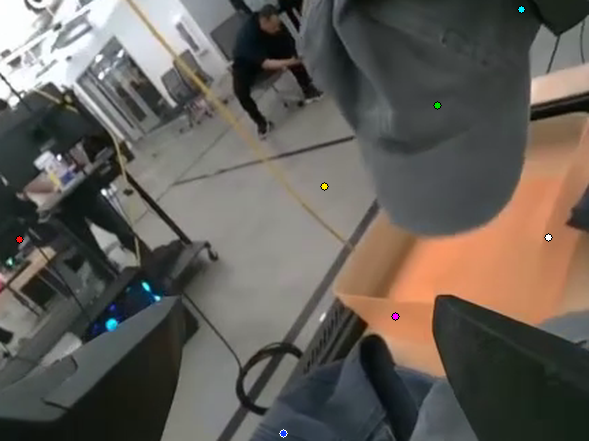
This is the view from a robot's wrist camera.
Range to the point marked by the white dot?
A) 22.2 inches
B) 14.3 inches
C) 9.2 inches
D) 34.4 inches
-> B)
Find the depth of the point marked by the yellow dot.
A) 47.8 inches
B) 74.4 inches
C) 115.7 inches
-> C)
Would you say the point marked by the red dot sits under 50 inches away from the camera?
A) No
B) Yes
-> A)
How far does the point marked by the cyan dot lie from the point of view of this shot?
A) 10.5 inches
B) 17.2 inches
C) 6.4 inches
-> A)
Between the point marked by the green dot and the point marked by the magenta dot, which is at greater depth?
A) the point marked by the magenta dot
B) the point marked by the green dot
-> A)
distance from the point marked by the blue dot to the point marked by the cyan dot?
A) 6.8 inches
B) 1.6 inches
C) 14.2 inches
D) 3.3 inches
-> C)
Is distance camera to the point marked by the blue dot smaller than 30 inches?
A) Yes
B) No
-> A)
